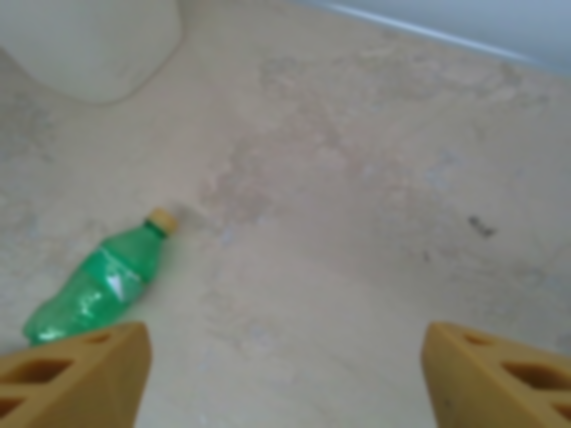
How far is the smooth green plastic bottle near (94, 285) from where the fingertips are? 27.8 cm
